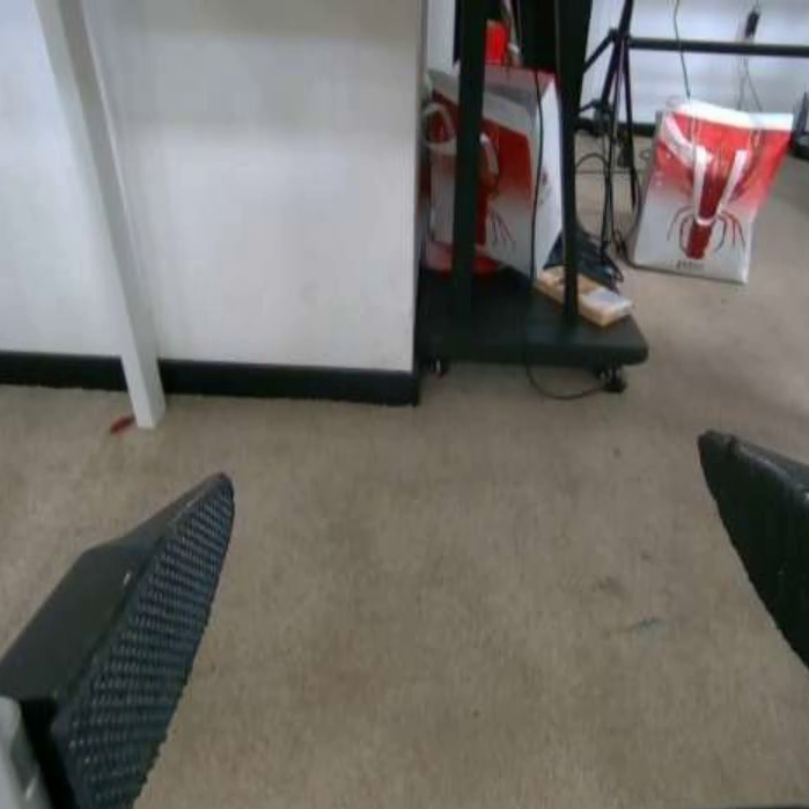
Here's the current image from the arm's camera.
[request] will need to grip the bag at (714, 163), how wide is it
Use a full sentence.
[reply] The width of the bag at (714, 163) is 0.27 m.
